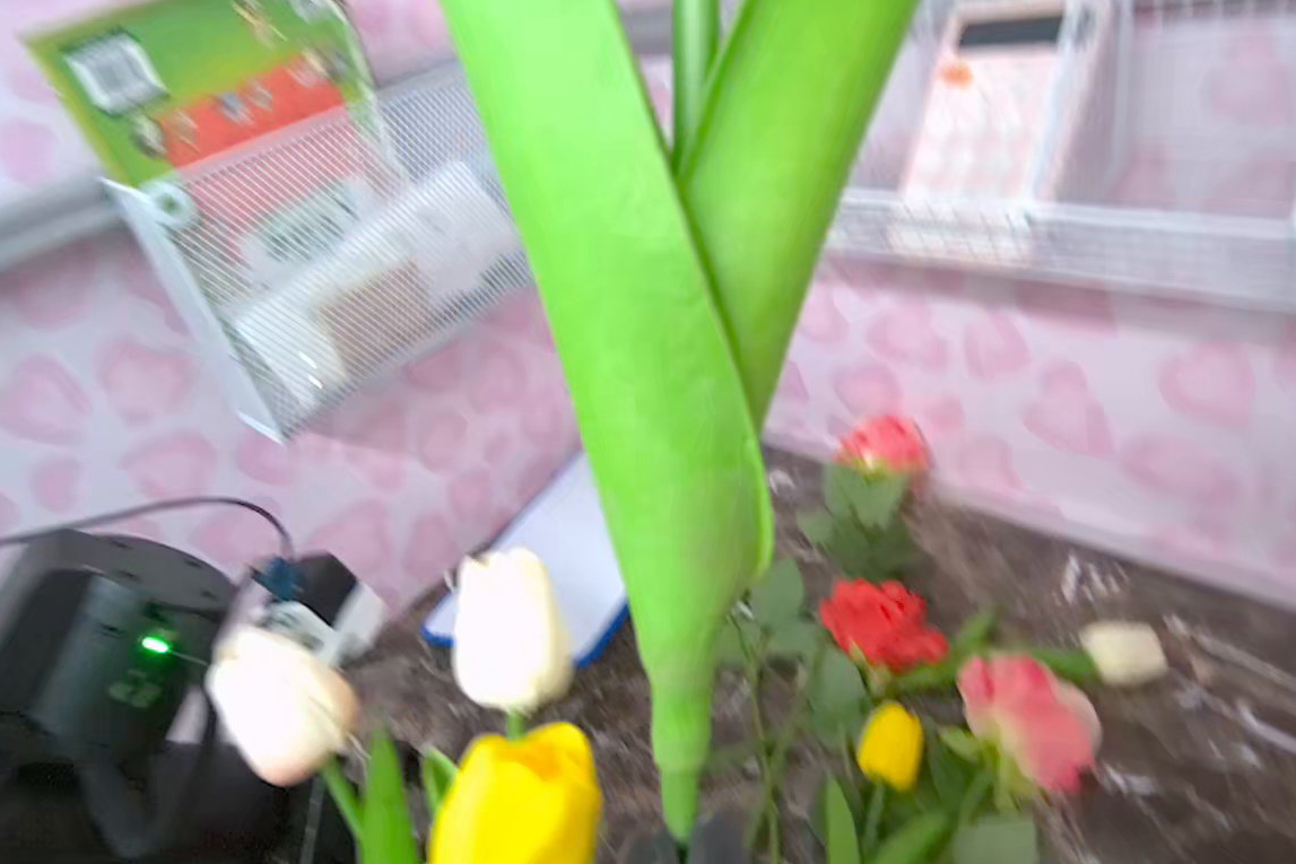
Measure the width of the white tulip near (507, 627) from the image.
1.3 inches.

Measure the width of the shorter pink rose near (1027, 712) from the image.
2.0 inches.

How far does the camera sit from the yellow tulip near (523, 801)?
6.1 inches.

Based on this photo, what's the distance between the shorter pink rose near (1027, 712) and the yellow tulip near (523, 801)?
15.2 inches.

